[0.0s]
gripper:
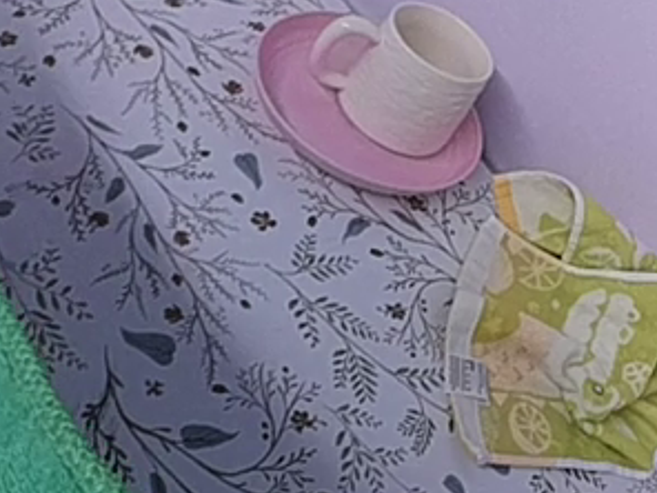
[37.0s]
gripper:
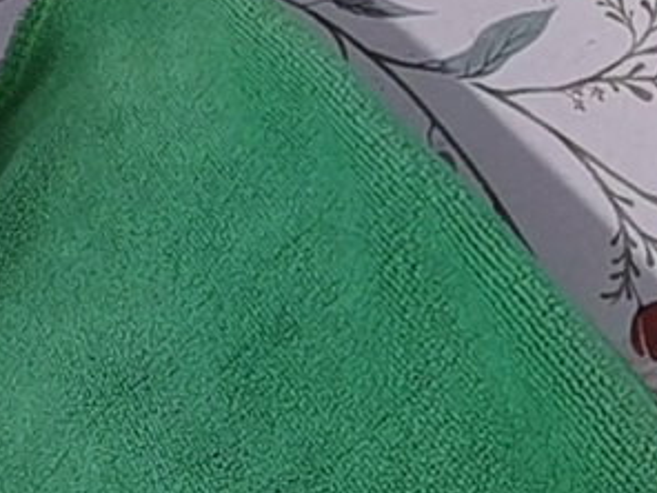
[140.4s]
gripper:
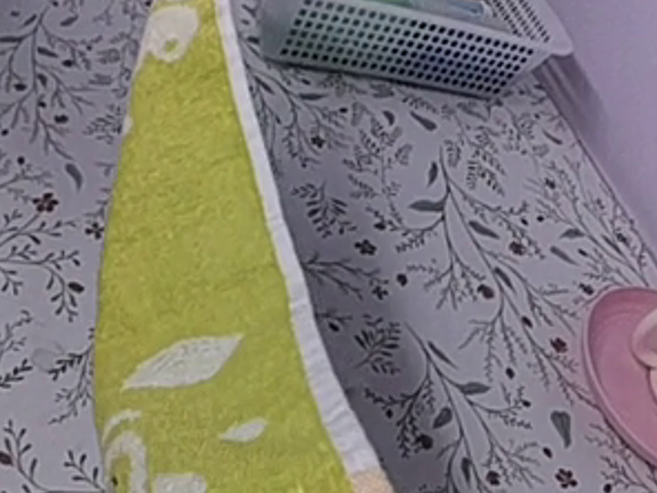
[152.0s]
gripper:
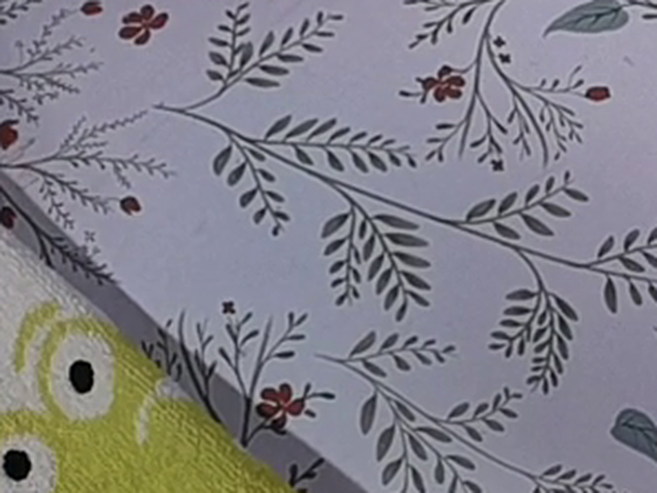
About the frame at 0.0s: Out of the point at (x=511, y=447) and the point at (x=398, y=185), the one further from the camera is the point at (x=398, y=185).
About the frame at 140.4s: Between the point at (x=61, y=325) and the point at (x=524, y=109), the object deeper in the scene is the point at (x=524, y=109).
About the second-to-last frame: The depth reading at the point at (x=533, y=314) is sixty-one centimetres.
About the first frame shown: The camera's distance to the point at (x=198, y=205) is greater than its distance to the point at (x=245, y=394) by seven centimetres.
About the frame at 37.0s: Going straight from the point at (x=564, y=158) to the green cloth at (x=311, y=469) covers eight centimetres.
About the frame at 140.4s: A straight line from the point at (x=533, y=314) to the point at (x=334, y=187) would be twenty centimetres long.
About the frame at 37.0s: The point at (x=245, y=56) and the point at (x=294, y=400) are eight centimetres apart.
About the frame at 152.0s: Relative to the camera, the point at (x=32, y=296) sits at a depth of twenty-two centimetres.
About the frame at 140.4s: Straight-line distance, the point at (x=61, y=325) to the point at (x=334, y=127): thirty-three centimetres.
